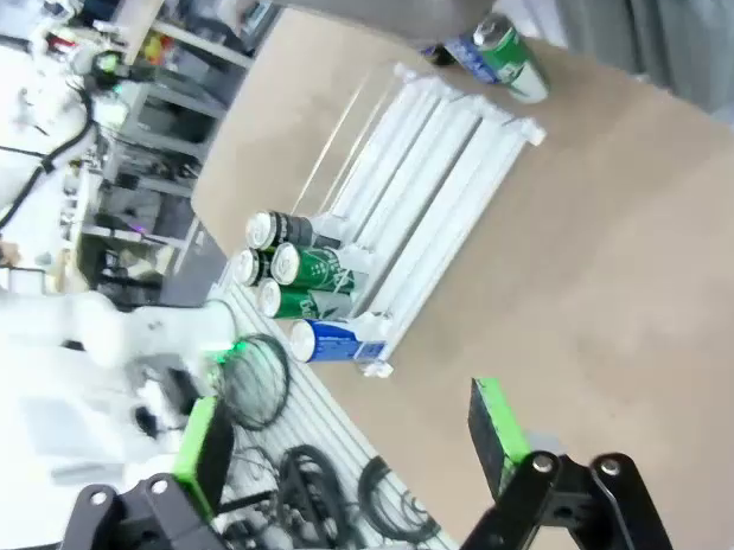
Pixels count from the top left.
Of the two, the point at column 644, row 128 and the point at column 302, row 21, the one nearest the camera is the point at column 644, row 128.
Of the two, the point at column 193, row 128 and the point at column 240, row 473, the one nearest the camera is the point at column 240, row 473.
Of the two, the point at column 183, row 95 and the point at column 177, row 255, the one nearest the camera is the point at column 183, row 95.
Straight-line distance, the point at column 250, row 202 to the point at column 644, row 128: 69.8 centimetres.
From the look of it, the point at column 250, row 202 is 83.3 centimetres from the camera.
